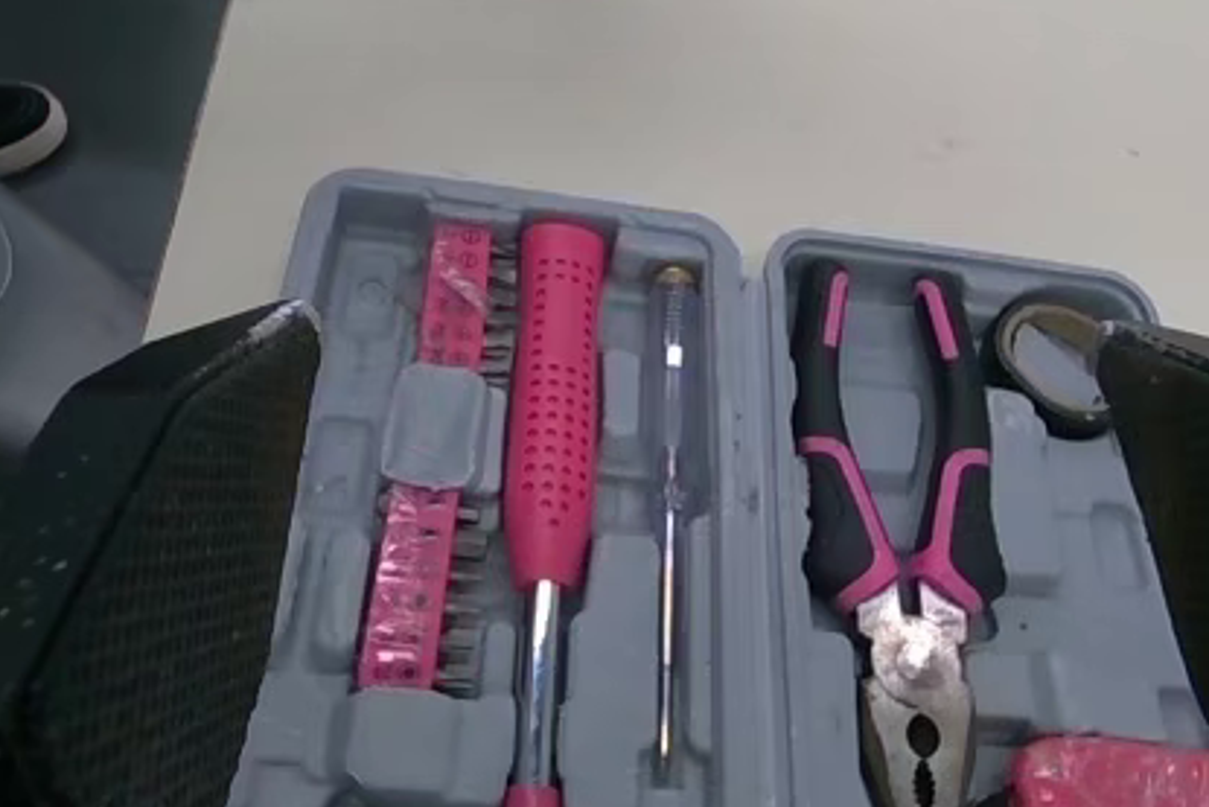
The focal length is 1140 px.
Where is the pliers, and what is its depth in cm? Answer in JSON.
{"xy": [907, 607], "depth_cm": 27.4}
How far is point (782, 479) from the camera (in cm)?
28.2
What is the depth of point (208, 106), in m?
0.35
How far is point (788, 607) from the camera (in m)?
0.26
